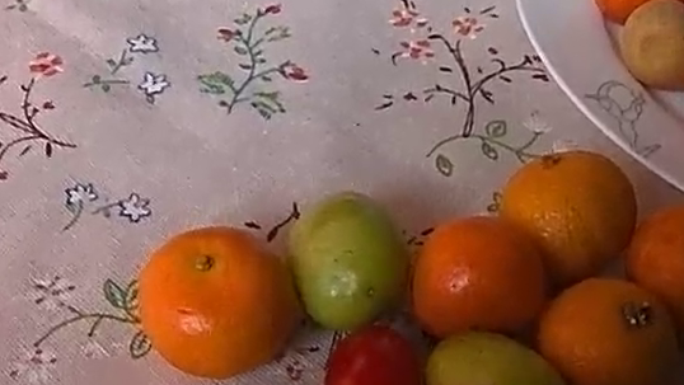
Q: From this view, does the green fruit at pixel <351, 266> appear wider than 0.01 m? Reply YES or NO.
A: YES.
Q: The spot occupied by the red cherry tomato at pixel <373, 369> is where the green fruit at pixel <351, 266> needs to end up; what move in the camera's left/right, up/down and forward/back directions gets it there? Report lengths in m.
A: 0.006 m right, 0.020 m down, 0.013 m back.
